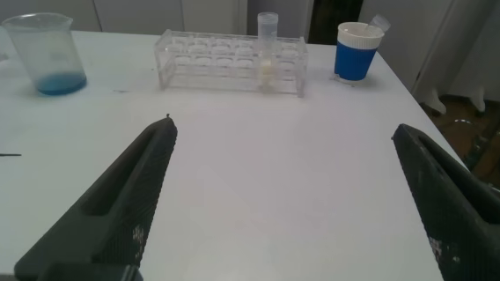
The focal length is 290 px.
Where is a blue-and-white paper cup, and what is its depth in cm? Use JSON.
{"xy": [360, 38], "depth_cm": 46.2}
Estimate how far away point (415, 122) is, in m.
0.436
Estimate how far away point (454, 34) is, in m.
1.474
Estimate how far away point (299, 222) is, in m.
0.293
